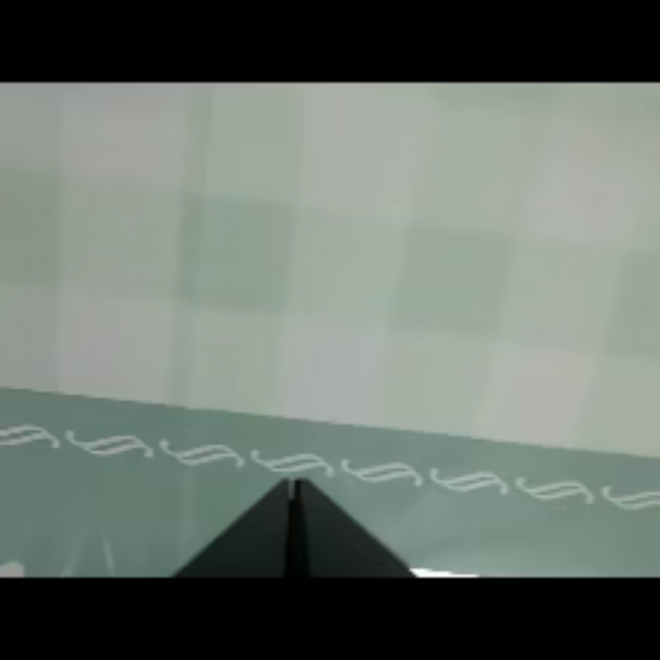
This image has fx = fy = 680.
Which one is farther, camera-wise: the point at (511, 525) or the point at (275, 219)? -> The point at (511, 525).
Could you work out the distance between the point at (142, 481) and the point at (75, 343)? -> 6.3 centimetres.
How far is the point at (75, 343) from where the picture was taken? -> 25.6 centimetres.
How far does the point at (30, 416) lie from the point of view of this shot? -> 26.5 centimetres.
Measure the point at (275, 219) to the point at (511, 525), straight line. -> 16.5 centimetres.
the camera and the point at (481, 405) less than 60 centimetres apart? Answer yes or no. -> Yes.
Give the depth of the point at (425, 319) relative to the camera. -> 25.9 centimetres.
